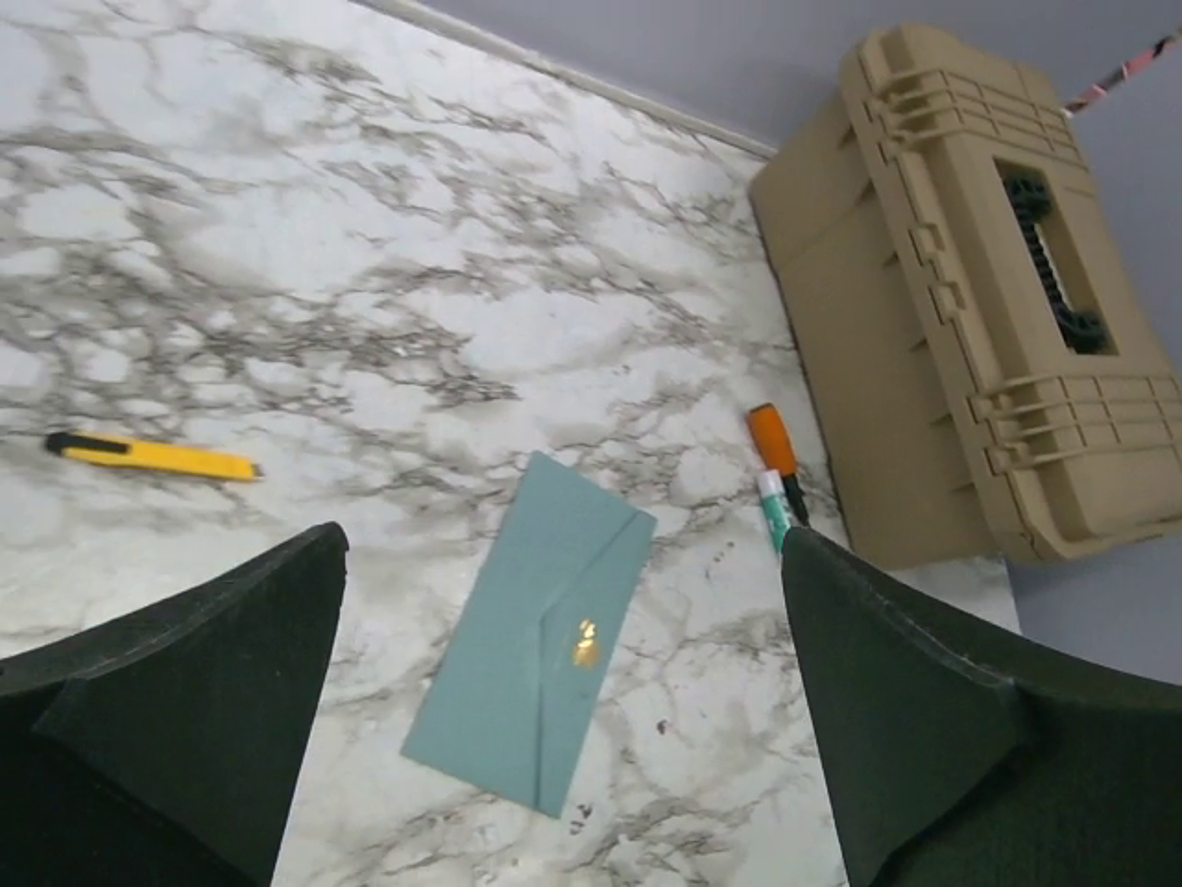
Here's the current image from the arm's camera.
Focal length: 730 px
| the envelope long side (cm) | 22.0 |
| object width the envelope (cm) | 10.8 |
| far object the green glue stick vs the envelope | green glue stick |
